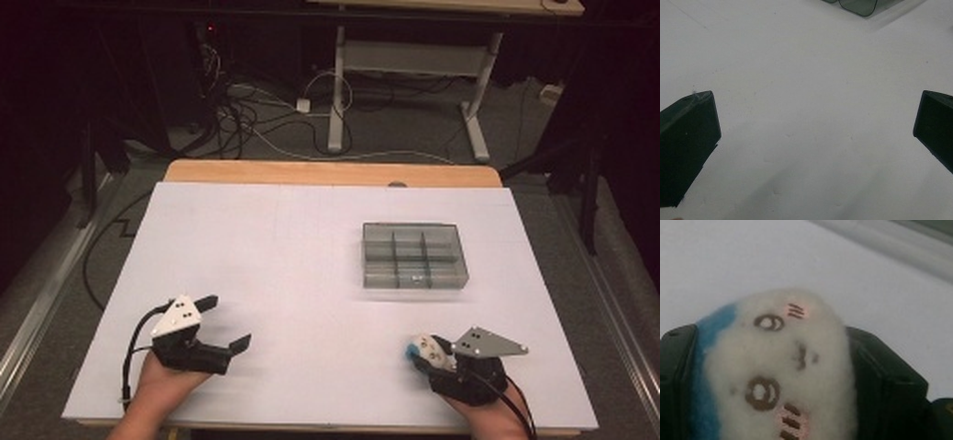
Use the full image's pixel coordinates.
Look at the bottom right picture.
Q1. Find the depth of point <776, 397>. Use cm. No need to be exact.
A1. 8 cm from the camera.

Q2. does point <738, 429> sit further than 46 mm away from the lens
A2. yes

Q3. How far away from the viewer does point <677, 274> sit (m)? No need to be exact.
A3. I'd say 0.16 m.

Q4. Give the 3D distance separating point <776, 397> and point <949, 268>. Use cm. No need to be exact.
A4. Estimated: 13 cm.

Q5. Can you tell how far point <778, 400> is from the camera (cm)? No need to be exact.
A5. Close to 8 cm.

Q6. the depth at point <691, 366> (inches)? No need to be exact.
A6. About 3 in.

